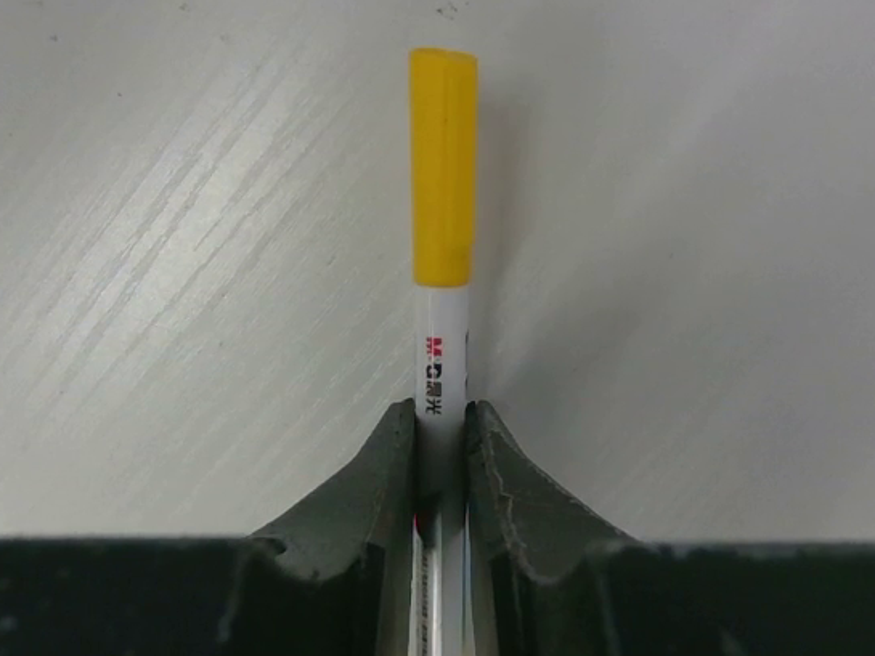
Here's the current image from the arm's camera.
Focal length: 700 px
[INFO] the yellow cap at column 440, row 68 distance along gripper axis: 2.6 cm.
